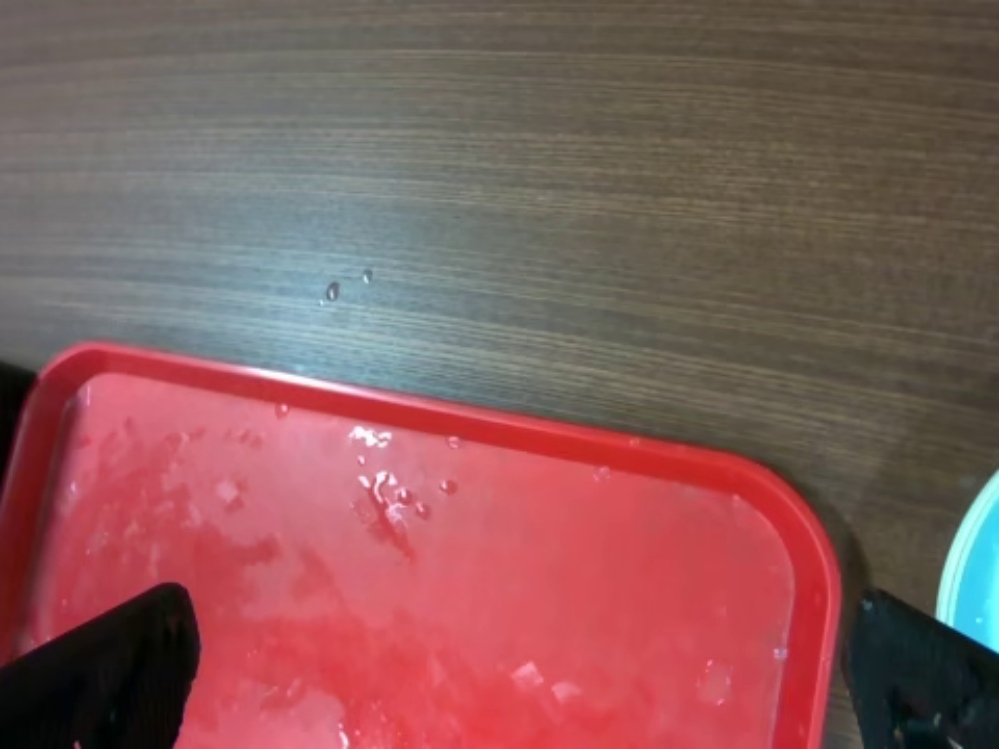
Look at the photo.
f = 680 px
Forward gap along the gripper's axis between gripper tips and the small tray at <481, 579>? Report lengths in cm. Around 15.3 cm
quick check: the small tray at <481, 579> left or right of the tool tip Left
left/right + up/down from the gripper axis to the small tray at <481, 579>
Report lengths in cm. 1.7 cm left, 12.8 cm down
